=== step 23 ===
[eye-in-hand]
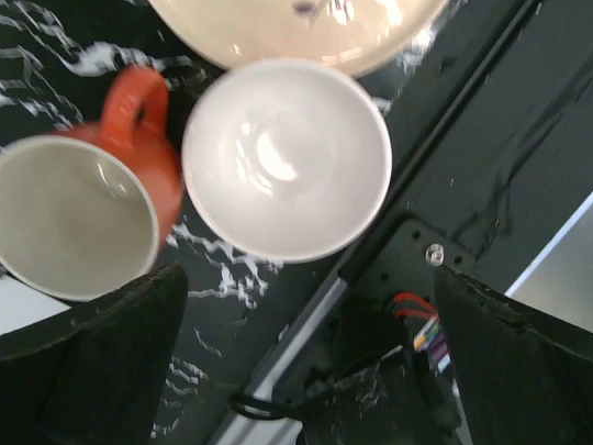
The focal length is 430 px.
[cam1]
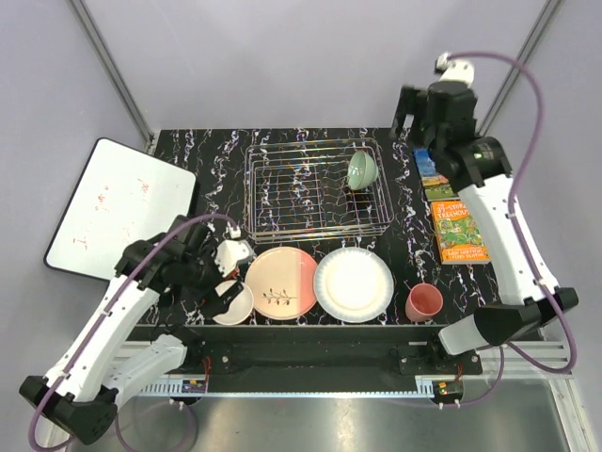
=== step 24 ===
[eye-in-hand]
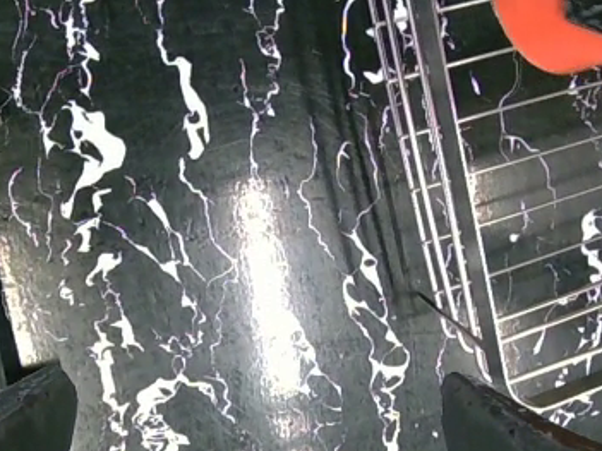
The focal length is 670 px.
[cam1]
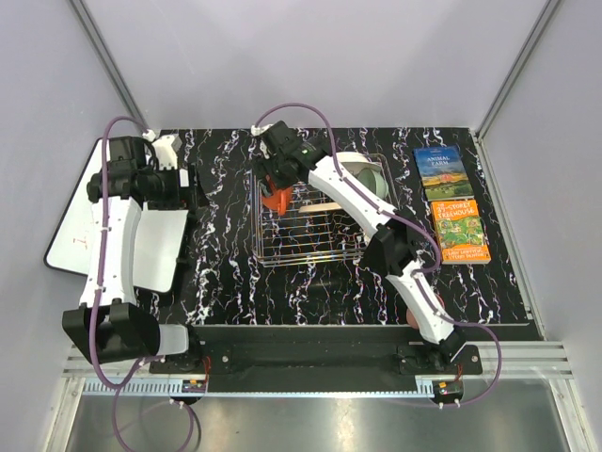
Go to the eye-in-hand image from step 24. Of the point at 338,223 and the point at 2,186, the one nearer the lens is the point at 2,186.
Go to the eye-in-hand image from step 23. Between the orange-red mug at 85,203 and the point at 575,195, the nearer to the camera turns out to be the orange-red mug at 85,203.
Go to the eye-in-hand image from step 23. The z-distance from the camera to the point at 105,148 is nineteen centimetres.
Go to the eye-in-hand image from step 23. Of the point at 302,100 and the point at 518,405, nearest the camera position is the point at 518,405.
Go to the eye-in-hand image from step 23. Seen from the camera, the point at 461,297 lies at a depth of twelve centimetres.
